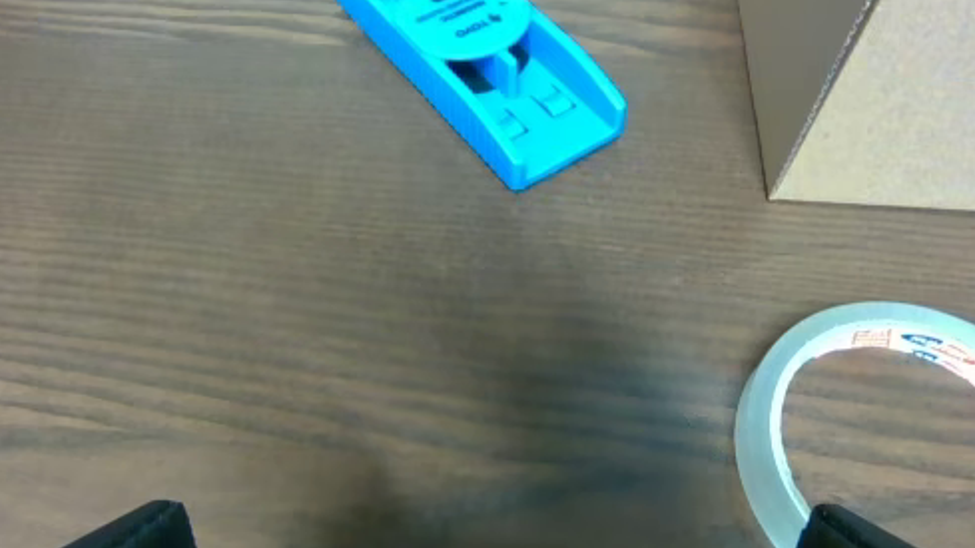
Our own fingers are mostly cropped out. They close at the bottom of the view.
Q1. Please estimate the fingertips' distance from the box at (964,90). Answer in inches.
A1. 7.3 in.

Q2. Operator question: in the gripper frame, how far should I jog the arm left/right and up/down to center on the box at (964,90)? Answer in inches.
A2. Right by 5.3 in, up by 1.9 in.

